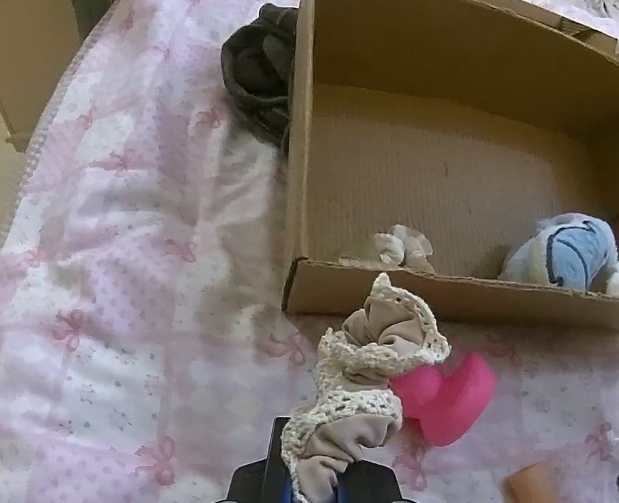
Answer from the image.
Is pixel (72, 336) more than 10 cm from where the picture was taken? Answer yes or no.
yes
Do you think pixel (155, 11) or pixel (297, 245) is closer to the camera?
It's pixel (297, 245).
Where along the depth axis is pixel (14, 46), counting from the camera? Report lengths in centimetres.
Somewhere near 62.3 cm.
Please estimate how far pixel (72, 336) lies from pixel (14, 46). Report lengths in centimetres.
Looks like 78.5 cm.
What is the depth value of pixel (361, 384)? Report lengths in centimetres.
It's 10.8 cm away.
